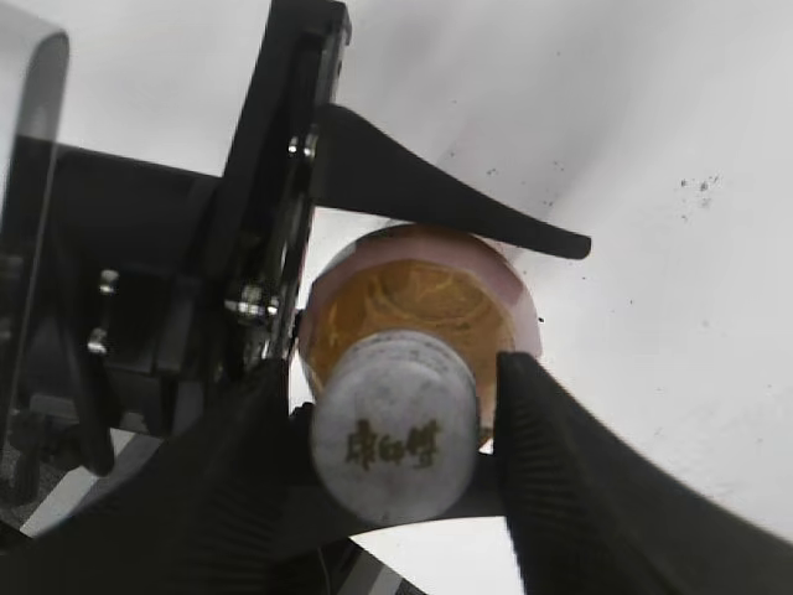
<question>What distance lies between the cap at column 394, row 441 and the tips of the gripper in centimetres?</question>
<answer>2.4</answer>
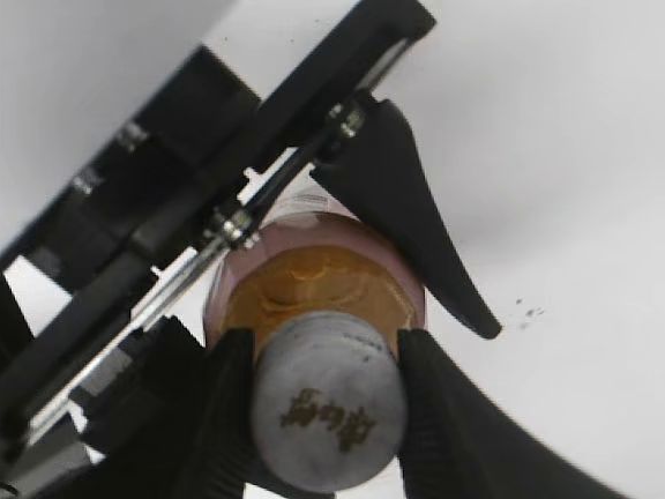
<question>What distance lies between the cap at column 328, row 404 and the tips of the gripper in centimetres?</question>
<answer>2.6</answer>
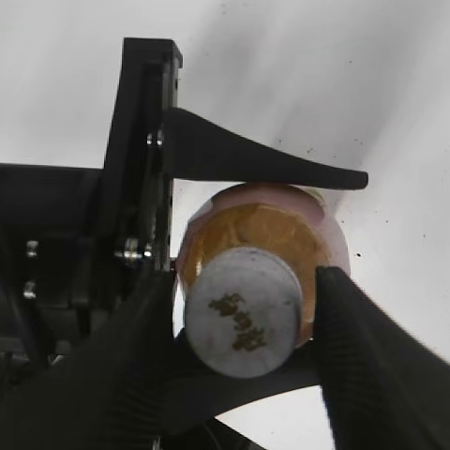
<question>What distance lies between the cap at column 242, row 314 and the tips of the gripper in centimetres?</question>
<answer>1.5</answer>
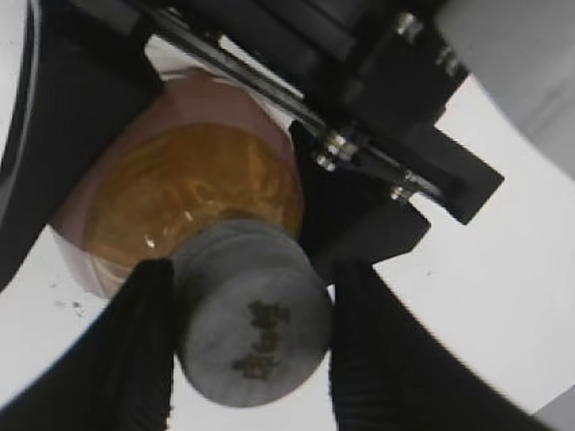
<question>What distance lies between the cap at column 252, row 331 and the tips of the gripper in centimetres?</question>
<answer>1.3</answer>
